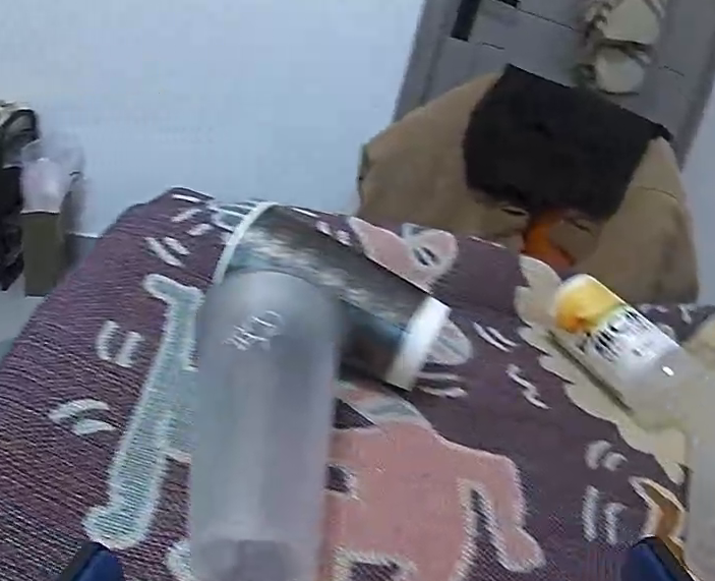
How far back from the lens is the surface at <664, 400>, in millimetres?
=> Roughly 424 mm.
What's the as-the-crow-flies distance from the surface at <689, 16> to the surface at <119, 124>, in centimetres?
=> Roughly 170.4 cm.
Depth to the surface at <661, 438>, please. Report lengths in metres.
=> Roughly 0.428 m.
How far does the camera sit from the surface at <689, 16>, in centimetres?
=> Roughly 155.1 cm.
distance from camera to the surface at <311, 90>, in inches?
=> Roughly 66.7 in.
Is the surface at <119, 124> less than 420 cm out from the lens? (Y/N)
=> Y.
